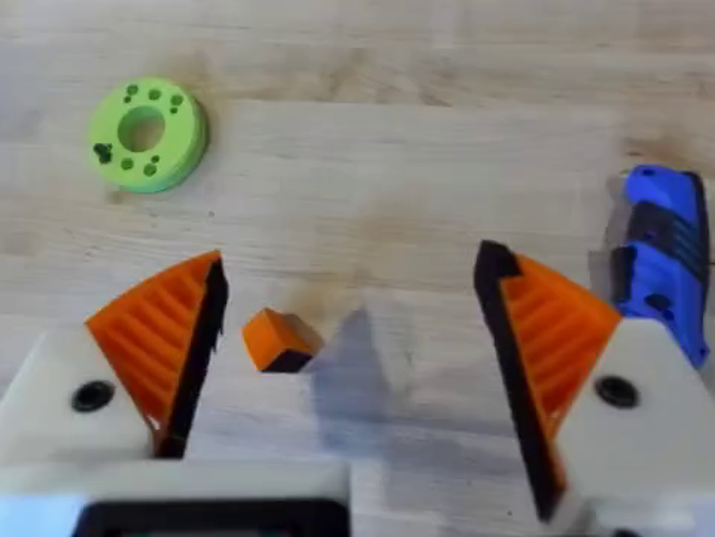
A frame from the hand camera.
Operator: What is the true 3D distance from the spot at pixel x=240, y=70 to the spot at pixel x=18, y=76, in inches? Round it.
Robot: 8 inches.
Operator: Judge whether the spot at pixel x=180, y=193 lies more than 20 inches away from the camera. (Y/N)
Robot: N.
Operator: The spot at pixel x=115, y=33 is how far from the camera, in inches? Round it.
Robot: 18 inches.
Operator: The spot at pixel x=180, y=193 to the spot at pixel x=253, y=73, how far, in inches? Round it.
Robot: 4 inches.
Operator: How far off is the spot at pixel x=310, y=334 from whoever took this picture, in inches? Round it.
Robot: 15 inches.
Operator: Measured from the camera, is the spot at pixel x=18, y=76 farther than the spot at pixel x=510, y=182? (Y/N)
Robot: Y.
